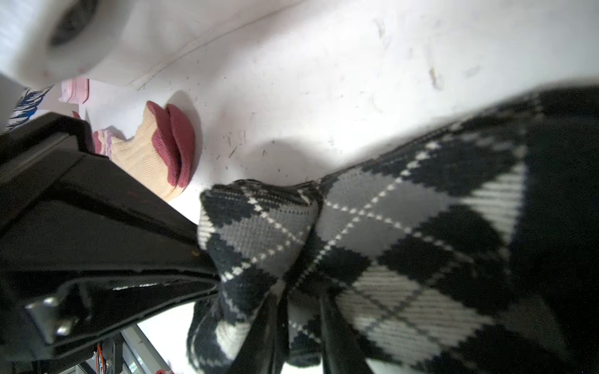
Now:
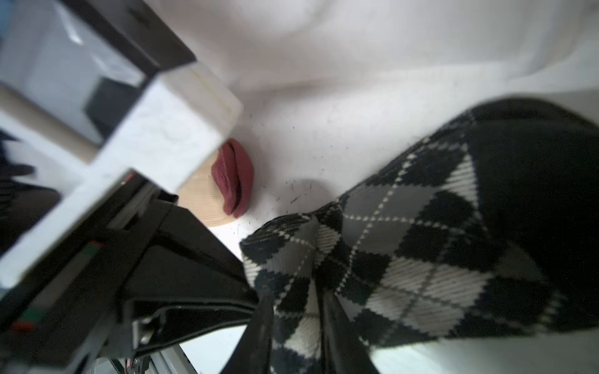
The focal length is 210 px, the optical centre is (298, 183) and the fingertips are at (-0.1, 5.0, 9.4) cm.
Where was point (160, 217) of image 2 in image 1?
[63, 167]
